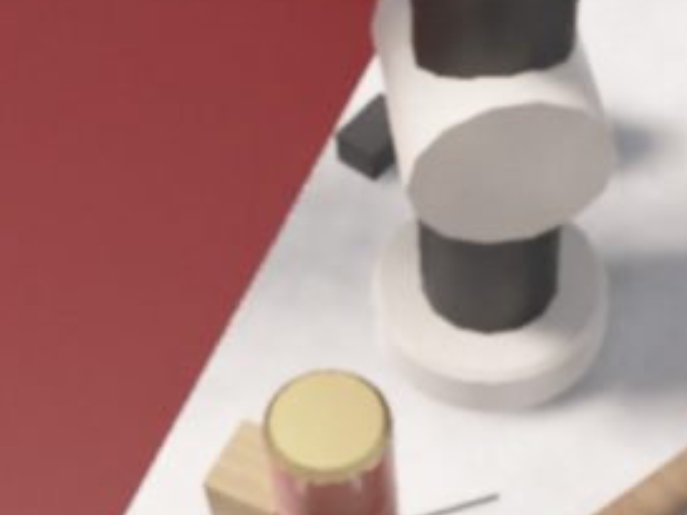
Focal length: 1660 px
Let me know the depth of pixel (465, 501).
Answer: 784 mm
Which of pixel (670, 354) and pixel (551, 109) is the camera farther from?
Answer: pixel (670, 354)
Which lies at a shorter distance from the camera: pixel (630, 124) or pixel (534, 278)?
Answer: pixel (534, 278)
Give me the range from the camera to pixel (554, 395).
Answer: 814 mm
